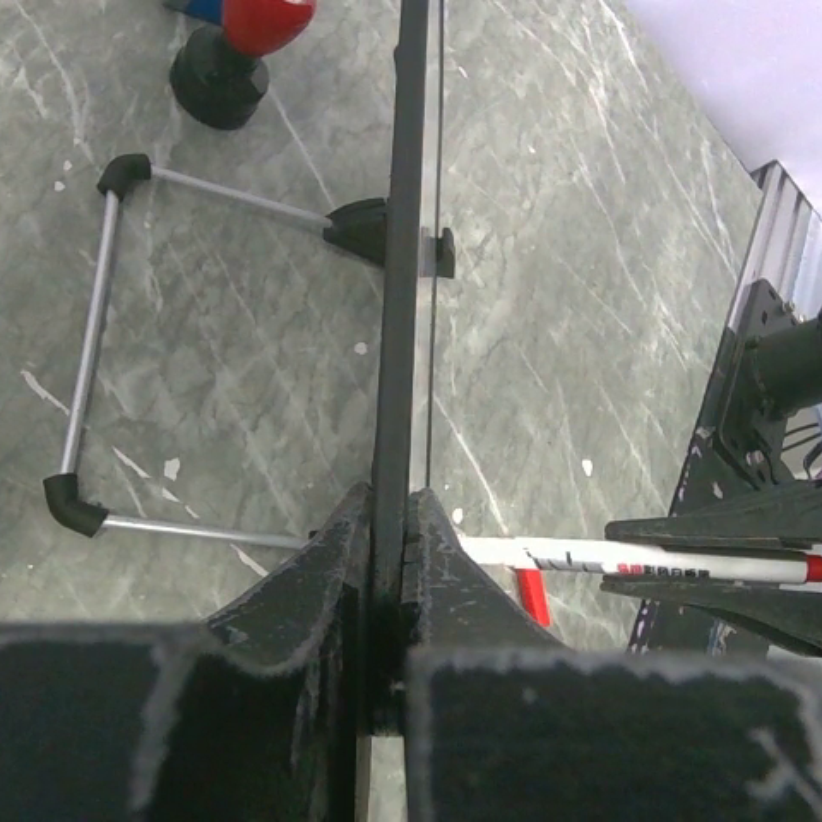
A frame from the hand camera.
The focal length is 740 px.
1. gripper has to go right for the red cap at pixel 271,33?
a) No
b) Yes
a
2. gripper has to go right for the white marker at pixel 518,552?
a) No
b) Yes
b
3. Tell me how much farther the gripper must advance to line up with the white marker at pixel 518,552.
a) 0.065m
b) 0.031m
b
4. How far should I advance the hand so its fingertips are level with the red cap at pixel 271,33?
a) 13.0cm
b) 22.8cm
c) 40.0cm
b
